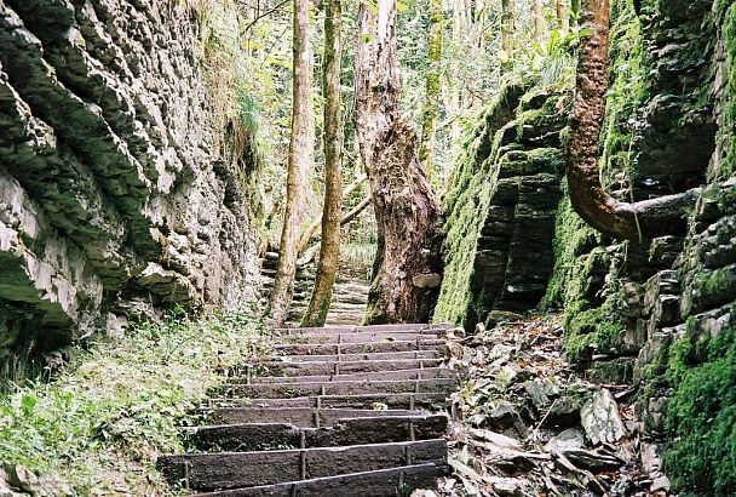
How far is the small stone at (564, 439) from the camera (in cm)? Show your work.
Edges: (543, 447), (584, 439)
True size: about 32.3 cm
Apparent size = sqrt((584 - 543)^2 + (447 - 439)^2) = 42 px
Focal length: about 680 px
Depth = focal length * true size / apparent size = 680 * 32.3 / 42 = 523.0 cm
